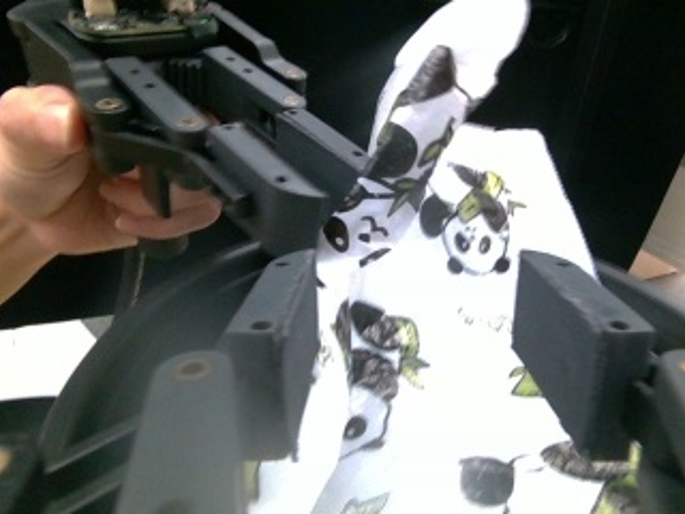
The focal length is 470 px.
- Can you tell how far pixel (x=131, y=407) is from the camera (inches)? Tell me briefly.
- The camera sees pixel (x=131, y=407) at a depth of 6.9 inches.
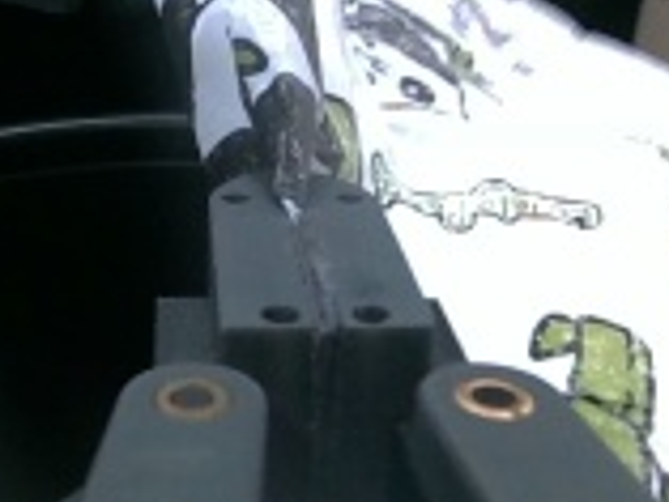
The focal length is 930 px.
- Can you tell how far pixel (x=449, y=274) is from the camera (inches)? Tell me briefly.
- The camera sees pixel (x=449, y=274) at a depth of 5.8 inches.
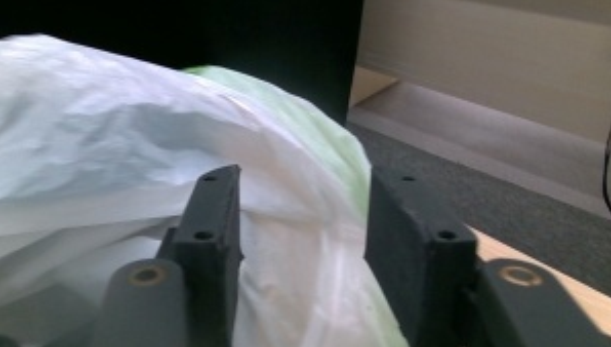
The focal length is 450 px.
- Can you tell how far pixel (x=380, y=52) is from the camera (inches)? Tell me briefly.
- The camera sees pixel (x=380, y=52) at a depth of 70.0 inches.
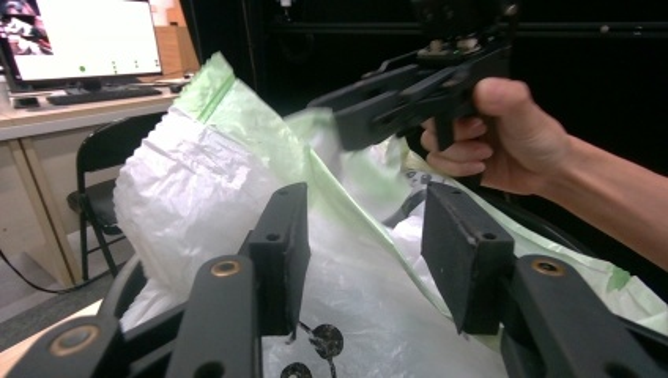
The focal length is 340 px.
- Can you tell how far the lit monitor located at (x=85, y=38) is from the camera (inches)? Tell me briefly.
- The camera sees the lit monitor located at (x=85, y=38) at a depth of 59.3 inches.
